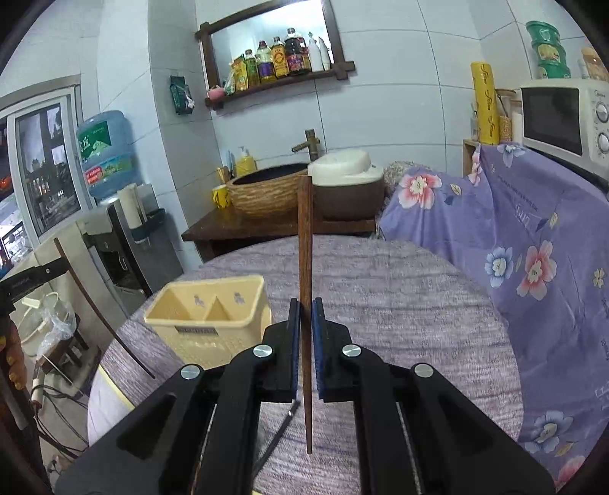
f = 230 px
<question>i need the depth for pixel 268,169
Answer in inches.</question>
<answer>42.0 in.</answer>
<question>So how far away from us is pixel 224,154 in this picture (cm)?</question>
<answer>117.8 cm.</answer>
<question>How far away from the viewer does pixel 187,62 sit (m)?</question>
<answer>0.812 m.</answer>
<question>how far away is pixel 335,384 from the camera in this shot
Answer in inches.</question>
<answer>2.6 in.</answer>
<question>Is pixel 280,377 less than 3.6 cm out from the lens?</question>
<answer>No.</answer>
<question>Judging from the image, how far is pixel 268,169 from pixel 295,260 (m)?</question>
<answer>0.661 m.</answer>
